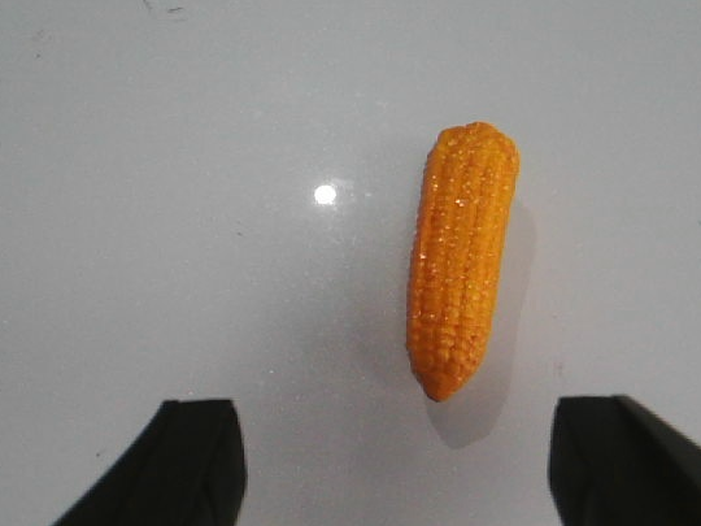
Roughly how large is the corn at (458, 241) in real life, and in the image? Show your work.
Actual span ≈ 13.5 cm
Edges: (431, 398), (480, 122)
Apparent span = √((480 - 431)² + (398 - 122)²) = 280 px
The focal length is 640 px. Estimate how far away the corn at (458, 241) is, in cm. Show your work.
Depth = focal length · actual span / apparent span = 640 · 13.5 / 280 = 30.9 cm
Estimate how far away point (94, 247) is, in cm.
35.3
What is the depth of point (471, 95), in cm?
37.2
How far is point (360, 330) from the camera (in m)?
0.321
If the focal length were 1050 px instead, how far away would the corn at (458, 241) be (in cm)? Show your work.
Depth = focal length · actual span / apparent span = 1050 · 13.5 / 280 = 50.6 cm
